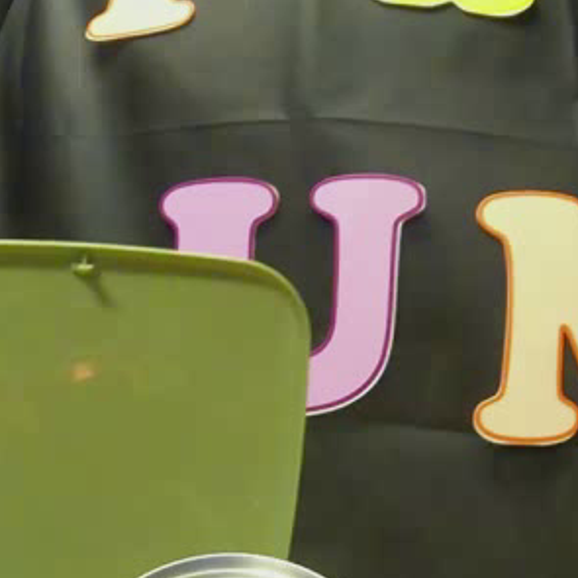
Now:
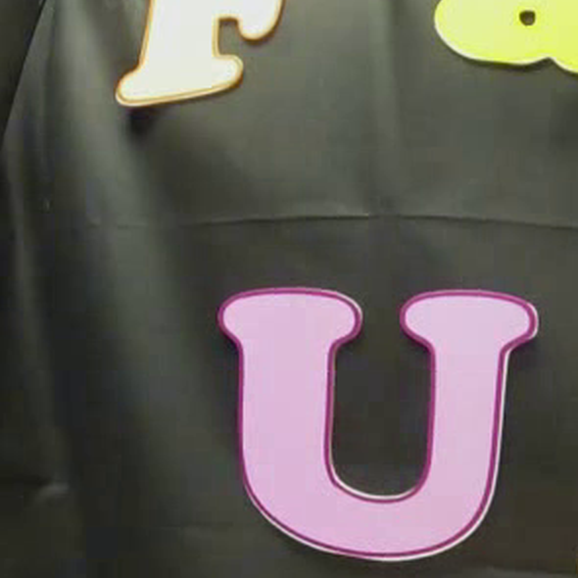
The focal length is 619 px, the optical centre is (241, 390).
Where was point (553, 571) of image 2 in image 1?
[455, 428]
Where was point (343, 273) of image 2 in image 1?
[265, 165]
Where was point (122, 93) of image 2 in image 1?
[91, 30]
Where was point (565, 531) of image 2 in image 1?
[462, 391]
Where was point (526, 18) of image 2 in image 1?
out of view
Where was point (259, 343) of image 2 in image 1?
[192, 224]
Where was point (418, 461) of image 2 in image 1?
[325, 321]
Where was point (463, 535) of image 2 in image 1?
[366, 388]
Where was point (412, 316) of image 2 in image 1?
[320, 196]
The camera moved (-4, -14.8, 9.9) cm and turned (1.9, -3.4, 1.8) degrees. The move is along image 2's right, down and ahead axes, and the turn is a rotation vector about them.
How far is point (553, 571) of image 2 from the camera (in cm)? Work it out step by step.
Same point in image 1: (455, 428)
Lens distortion: too large to triangulate
Estimated depth ~ 53.6 cm
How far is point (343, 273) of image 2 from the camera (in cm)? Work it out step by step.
Same point in image 1: (265, 165)
Lens distortion: too large to triangulate
Estimated depth ~ 59.5 cm
